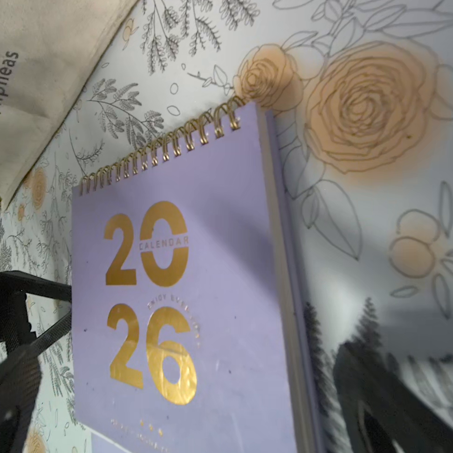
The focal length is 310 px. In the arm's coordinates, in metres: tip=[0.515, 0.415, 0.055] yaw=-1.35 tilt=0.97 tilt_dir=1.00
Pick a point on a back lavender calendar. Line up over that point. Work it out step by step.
Back lavender calendar: pixel (193, 380)
Going straight down, the gripper lands at: (233, 344)
Offset right in the image ≈ -0.020 m
Offset up in the image ≈ -0.017 m
Image right, in the arm's axes = (cos(yaw), sin(yaw)) = (cos(-1.35), sin(-1.35)) = (0.219, -0.976)
Image up, in the arm's axes = (-sin(yaw), cos(yaw)) = (0.976, 0.219)
Move = offset right × image right + offset up × image up = -0.020 × (0.219, -0.976) + (-0.017) × (0.976, 0.219) = (-0.021, 0.016) m
New position = tip + move = (0.515, 0.415) + (-0.021, 0.016) = (0.494, 0.431) m
Distance to move = √((-0.021)² + 0.016²) = 0.026 m
Lined up before moving (within 0.02 m)? 0.026 ≥ 0.02, so no
